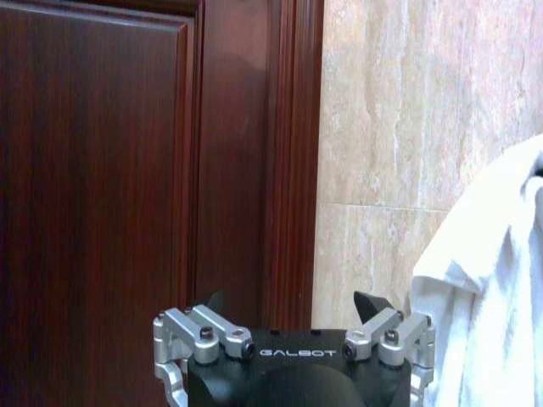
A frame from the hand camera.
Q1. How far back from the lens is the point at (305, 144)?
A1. Roughly 40.7cm

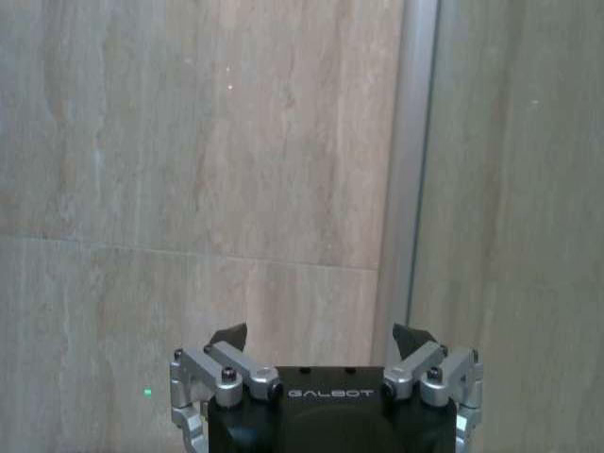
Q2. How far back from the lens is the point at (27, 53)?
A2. Roughly 34.4cm

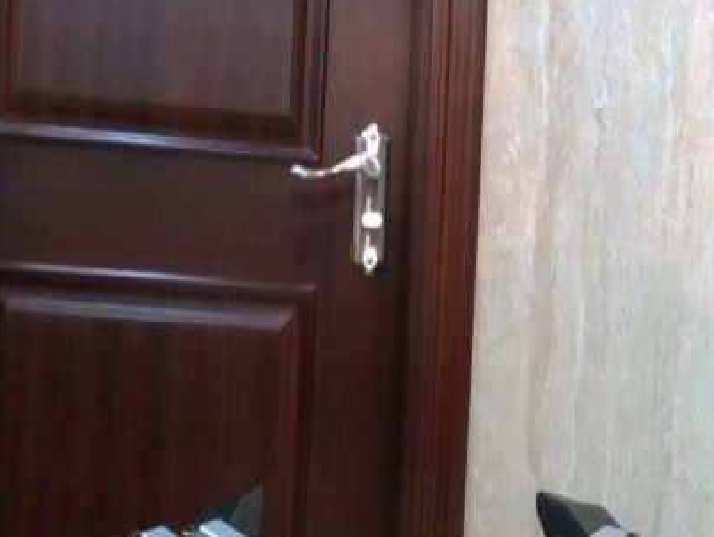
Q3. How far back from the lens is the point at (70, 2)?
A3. Roughly 78.0cm

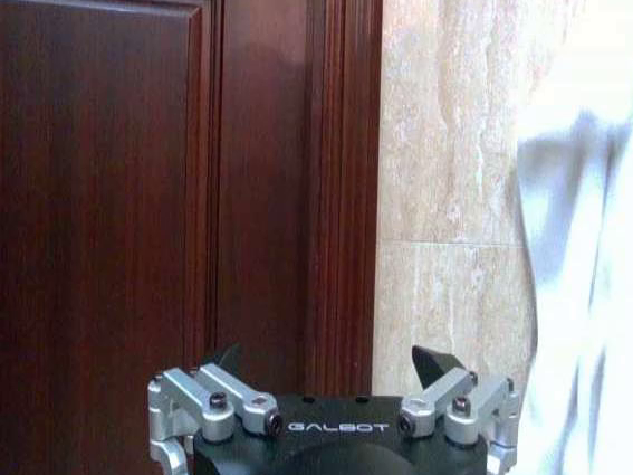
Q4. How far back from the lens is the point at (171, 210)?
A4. Roughly 49.8cm

